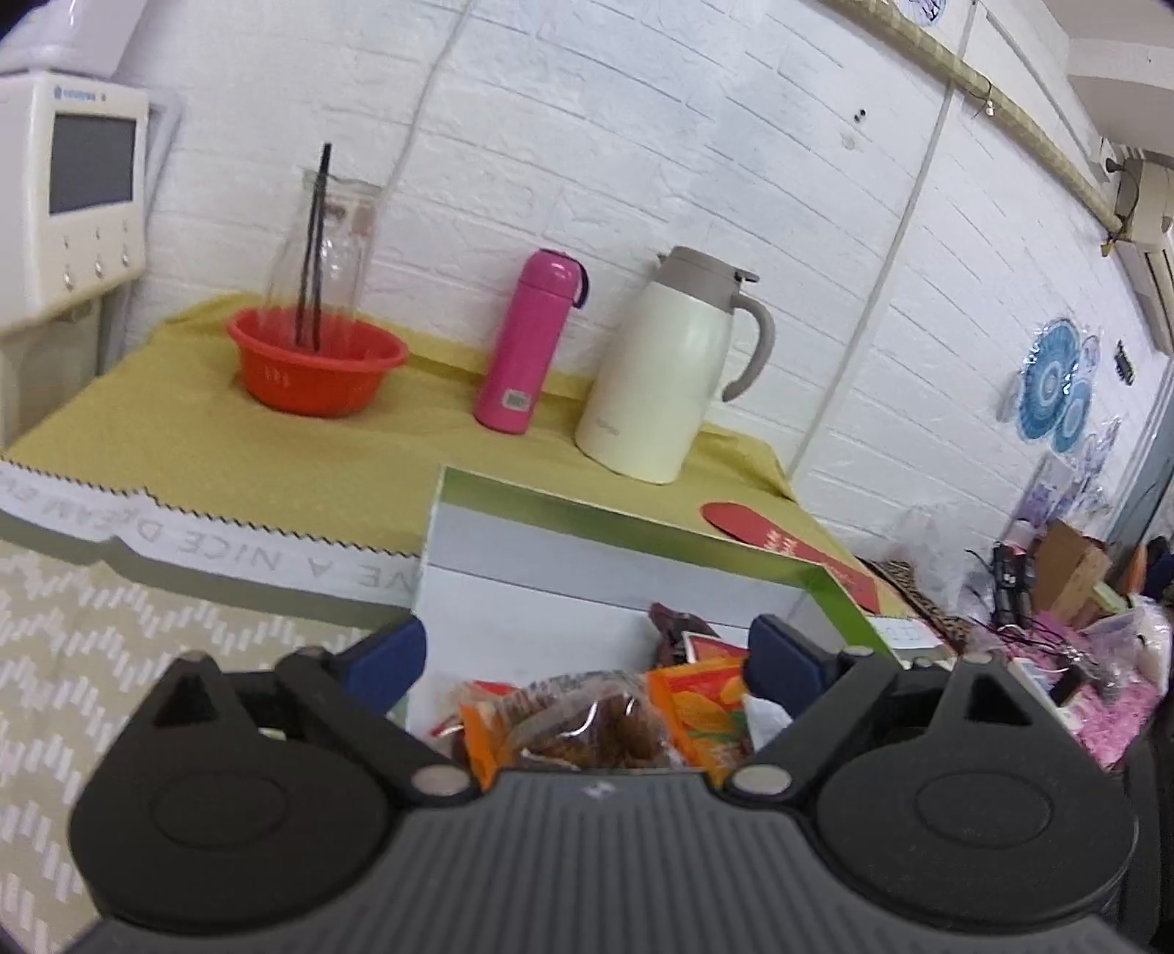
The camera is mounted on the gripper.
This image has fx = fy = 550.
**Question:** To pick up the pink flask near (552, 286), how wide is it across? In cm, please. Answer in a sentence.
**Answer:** The span of the pink flask near (552, 286) from edge to edge is 6.2 centimetres.

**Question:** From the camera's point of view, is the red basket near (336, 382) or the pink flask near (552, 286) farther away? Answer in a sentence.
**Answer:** Of the two, the pink flask near (552, 286) and the red basket near (336, 382), the farther is the pink flask.

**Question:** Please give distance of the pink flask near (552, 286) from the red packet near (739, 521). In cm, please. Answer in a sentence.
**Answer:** From the pink flask near (552, 286) to the red packet near (739, 521) it is 32.5 centimetres.

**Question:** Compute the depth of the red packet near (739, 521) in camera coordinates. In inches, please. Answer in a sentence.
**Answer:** The range from the camera to the red packet near (739, 521) is 23.6 inches.

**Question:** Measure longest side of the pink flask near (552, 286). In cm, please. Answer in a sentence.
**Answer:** The estimated length of the pink flask near (552, 286) is 19.9 centimetres.

